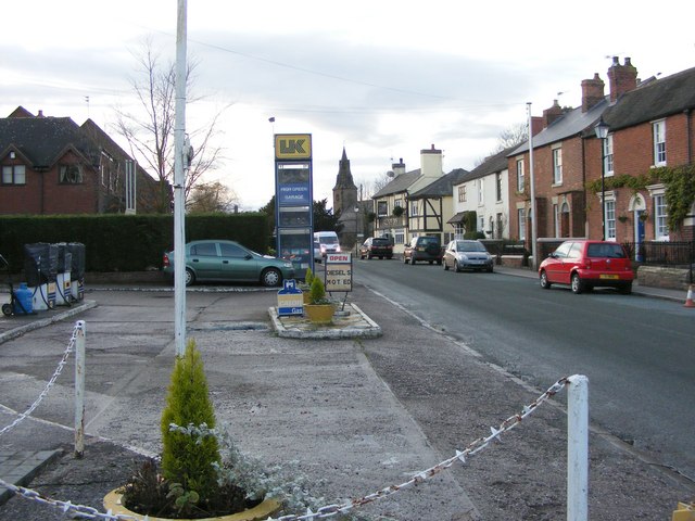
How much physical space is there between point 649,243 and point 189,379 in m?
26.5

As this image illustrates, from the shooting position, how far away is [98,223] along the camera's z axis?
2633cm

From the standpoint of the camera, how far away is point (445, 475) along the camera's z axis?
5438 mm

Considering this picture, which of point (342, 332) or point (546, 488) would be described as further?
point (342, 332)

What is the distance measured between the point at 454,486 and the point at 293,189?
18.4m

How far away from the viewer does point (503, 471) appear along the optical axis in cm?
564

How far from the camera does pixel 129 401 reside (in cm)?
819

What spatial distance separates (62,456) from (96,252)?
21.7 metres

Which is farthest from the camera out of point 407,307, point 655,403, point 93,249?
point 93,249

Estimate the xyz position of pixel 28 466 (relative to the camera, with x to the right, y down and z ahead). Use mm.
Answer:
(-2365, 1527, 5340)

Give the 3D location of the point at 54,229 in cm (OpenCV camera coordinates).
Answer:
(-1064, -113, 2616)

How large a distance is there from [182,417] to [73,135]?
4616 cm

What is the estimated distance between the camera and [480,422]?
23.4 ft

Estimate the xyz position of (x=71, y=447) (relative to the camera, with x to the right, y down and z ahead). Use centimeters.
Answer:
(-233, 158, 607)

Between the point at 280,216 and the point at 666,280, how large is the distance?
12801 millimetres

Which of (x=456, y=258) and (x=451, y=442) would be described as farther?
(x=456, y=258)

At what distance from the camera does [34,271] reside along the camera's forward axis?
1583 cm

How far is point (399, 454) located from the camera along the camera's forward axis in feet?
19.4

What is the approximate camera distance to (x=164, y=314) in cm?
1722

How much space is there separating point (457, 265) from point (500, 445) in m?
29.4

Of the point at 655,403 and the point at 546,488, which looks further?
the point at 655,403

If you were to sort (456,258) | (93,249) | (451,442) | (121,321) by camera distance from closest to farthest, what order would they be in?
(451,442) < (121,321) < (93,249) < (456,258)

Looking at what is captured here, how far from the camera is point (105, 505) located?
4.20 m
